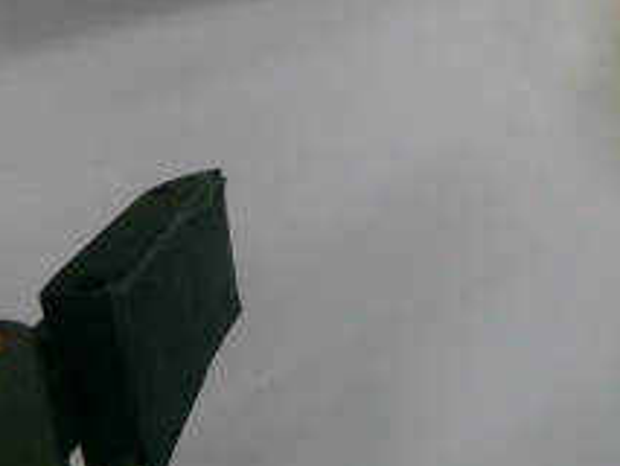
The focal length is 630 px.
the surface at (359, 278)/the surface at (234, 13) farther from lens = the surface at (234, 13)
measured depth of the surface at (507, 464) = 16 centimetres
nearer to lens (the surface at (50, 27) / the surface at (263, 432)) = the surface at (263, 432)
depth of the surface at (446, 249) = 18 centimetres
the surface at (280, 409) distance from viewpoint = 16 centimetres
